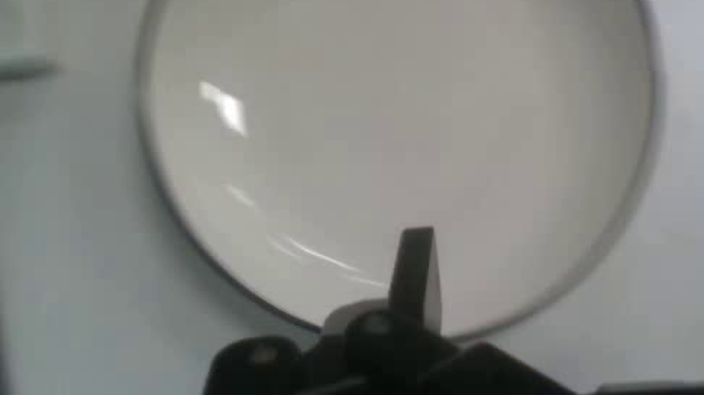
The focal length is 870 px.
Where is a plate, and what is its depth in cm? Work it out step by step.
Pixel: (397, 35)
Edge pixels: (140, 59), (657, 100)
Size in the image = √((657 - 140)² + (100 - 59)²) = 519 px
Actual size ≈ 18.6 cm
Distance = focal length · actual size / size in the image = 870 · 18.6 / 519 = 31.2 cm
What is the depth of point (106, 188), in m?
0.330
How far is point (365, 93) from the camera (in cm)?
33.3
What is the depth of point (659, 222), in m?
0.327
